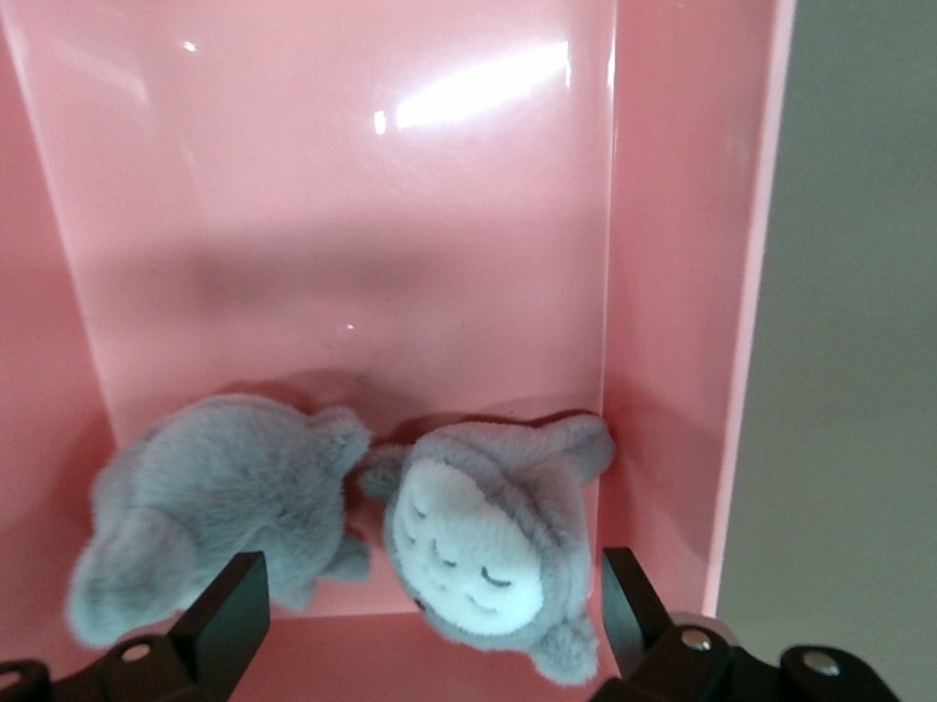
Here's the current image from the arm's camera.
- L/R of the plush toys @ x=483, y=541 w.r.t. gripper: Right.
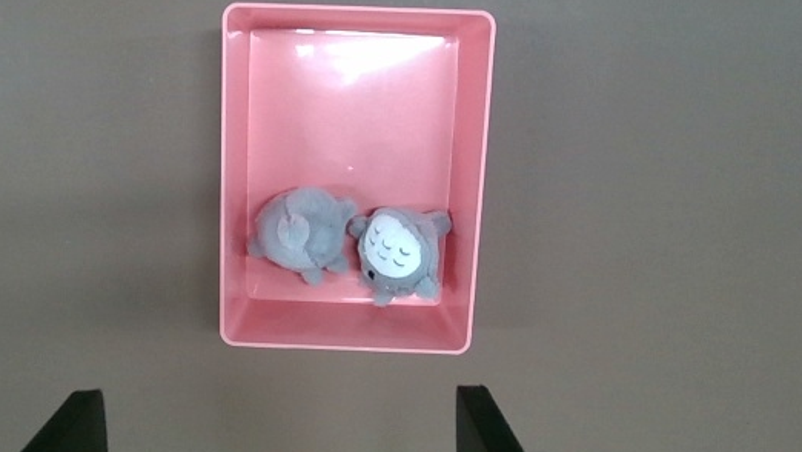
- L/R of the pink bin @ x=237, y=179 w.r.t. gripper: Left.
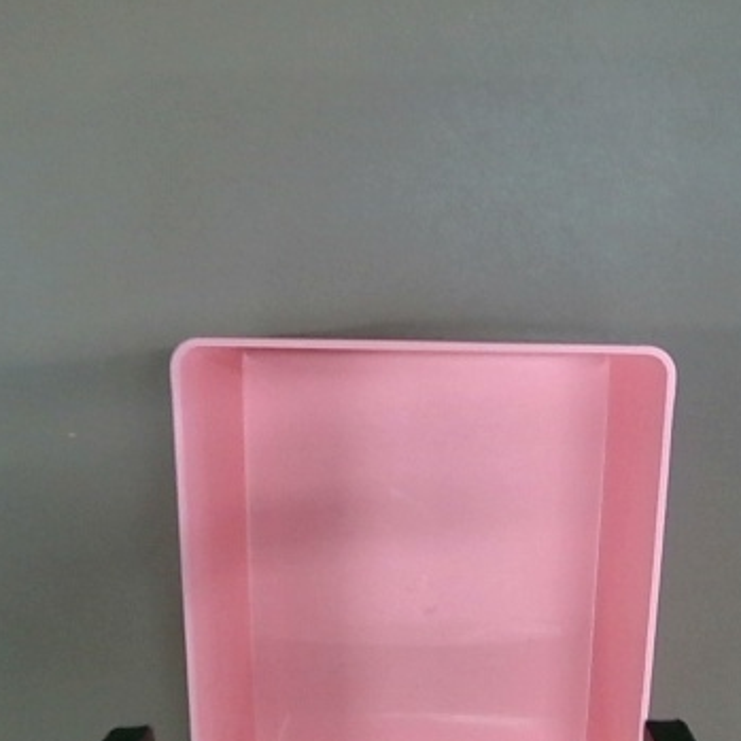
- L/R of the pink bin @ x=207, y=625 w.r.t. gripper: Left.
